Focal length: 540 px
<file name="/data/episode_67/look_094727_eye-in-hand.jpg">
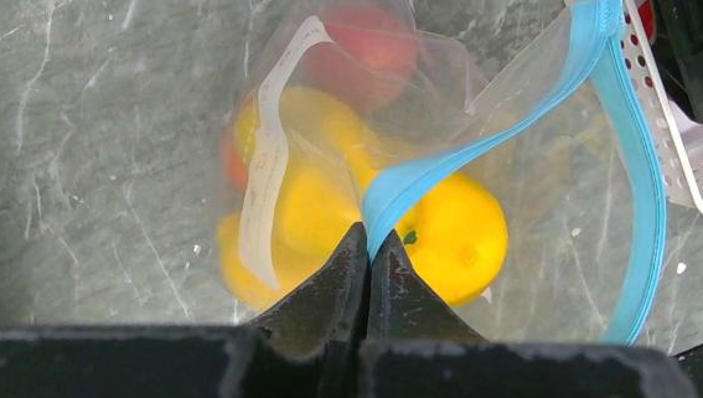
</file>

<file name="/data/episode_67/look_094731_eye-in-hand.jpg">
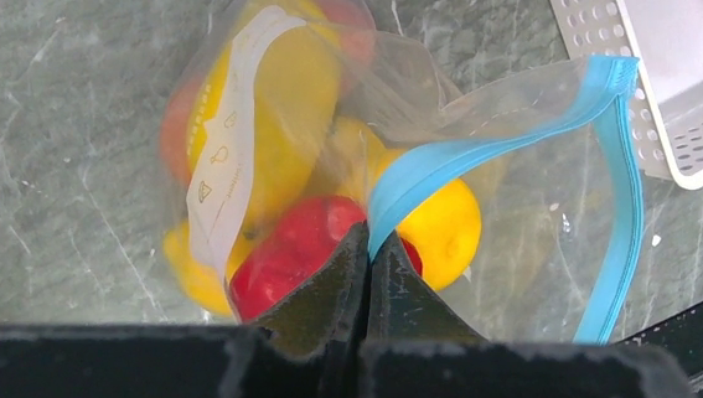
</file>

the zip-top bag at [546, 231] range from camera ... 414 mm
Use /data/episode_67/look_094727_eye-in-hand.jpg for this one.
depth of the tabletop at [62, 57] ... 355 mm
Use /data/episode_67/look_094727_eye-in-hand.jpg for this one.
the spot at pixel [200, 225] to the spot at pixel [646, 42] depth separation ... 60 mm
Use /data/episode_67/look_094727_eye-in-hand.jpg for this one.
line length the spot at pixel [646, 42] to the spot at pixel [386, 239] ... 283 mm
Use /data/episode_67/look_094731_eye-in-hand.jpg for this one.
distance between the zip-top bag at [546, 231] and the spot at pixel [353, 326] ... 365 mm
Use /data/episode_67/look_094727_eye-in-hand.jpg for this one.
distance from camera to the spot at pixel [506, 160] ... 402 mm
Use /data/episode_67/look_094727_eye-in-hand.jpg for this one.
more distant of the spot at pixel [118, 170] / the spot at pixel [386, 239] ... the spot at pixel [118, 170]
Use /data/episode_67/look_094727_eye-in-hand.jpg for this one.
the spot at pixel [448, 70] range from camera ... 386 mm
